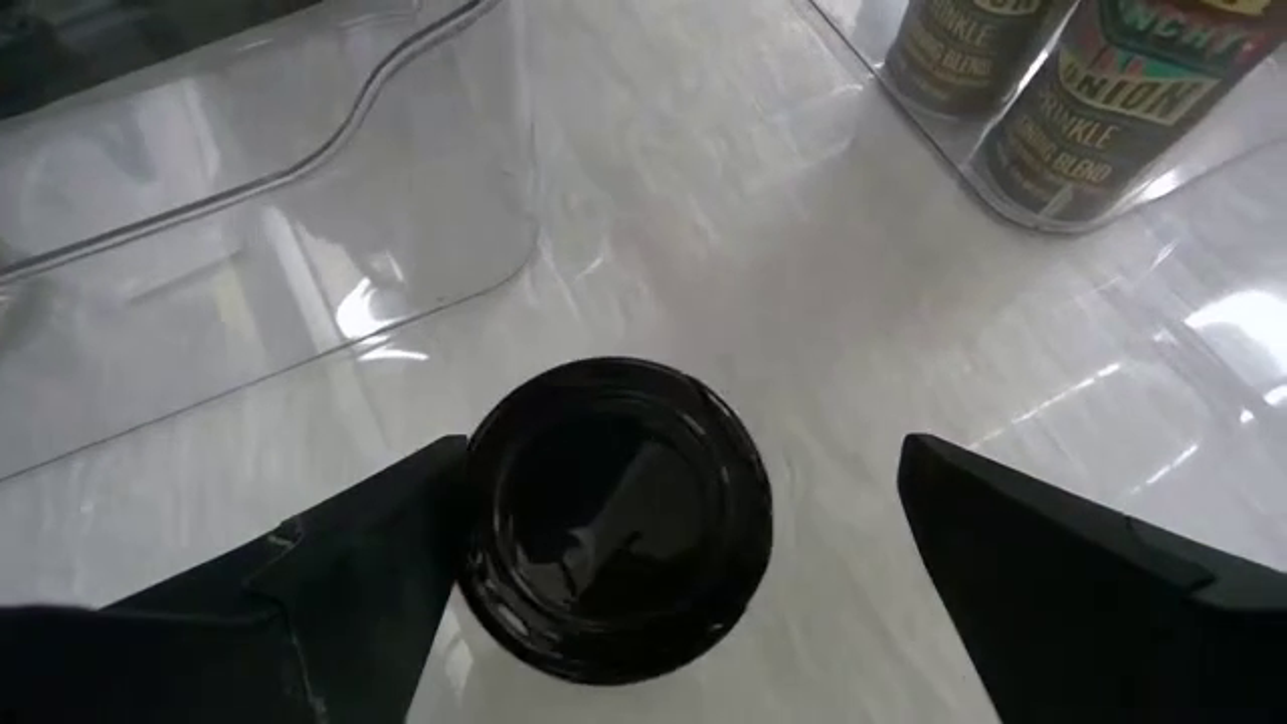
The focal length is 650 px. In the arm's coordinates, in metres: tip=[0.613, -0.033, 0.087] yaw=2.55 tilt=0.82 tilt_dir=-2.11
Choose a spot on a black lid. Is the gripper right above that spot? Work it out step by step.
Black lid: pixel (614, 471)
Spot straight below the gripper: (703, 472)
Gap right in the image ≈ -0.015 m
Gap up in the image ≈ -0.003 m
Image right, in the arm's axes = (cos(yaw), sin(yaw)) = (cos(2.55), sin(2.55)) = (-0.830, 0.558)
Image up, in the arm's axes = (-sin(yaw), cos(yaw)) = (-0.558, -0.830)
Move = gap right * image right + gap up * image up = -0.015 * (-0.830, 0.558) + (-0.003) * (-0.558, -0.830) = (0.014, -0.006) m
New position = tip + move = (0.613, -0.033) + (0.014, -0.006) = (0.627, -0.039) m
Length of the move = sqrt(0.014^2 + (-0.006)^2) = 0.015 m
Lined up (within 0.02 m)? 0.015 < 0.02, so yes
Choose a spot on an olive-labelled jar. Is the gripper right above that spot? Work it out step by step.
Olive-labelled jar: pixel (1151, 59)
Spot straight below the gripper: (703, 472)
Gap right in the image ≈ 0.120 m
Gap up in the image ≈ 0.113 m
Image right, in the arm's axes = (cos(yaw), sin(yaw)) = (cos(2.55), sin(2.55)) = (-0.830, 0.558)
Image up, in the arm's axes = (-sin(yaw), cos(yaw)) = (-0.558, -0.830)
Move = gap right * image right + gap up * image up = 0.120 * (-0.830, 0.558) + 0.113 * (-0.558, -0.830) = (-0.163, -0.027) m
New position = tip + move = (0.613, -0.033) + (-0.163, -0.027) = (0.450, -0.060) m
Length of the move = sqrt((-0.163)^2 + (-0.027)^2) = 0.165 m
Lined up (within 0.02 m)? 0.165 >= 0.02, so no
